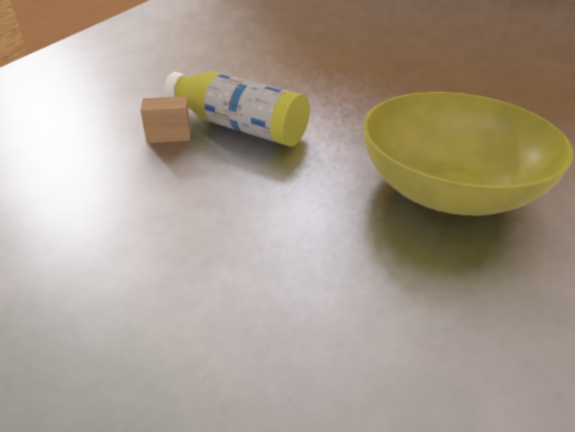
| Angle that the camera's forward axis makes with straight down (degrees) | 53° |
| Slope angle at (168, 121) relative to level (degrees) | 90° |
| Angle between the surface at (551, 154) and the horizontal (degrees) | 68° |
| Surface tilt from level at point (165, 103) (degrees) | 0° |
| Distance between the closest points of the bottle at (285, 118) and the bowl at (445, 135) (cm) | 7.2 centimeters |
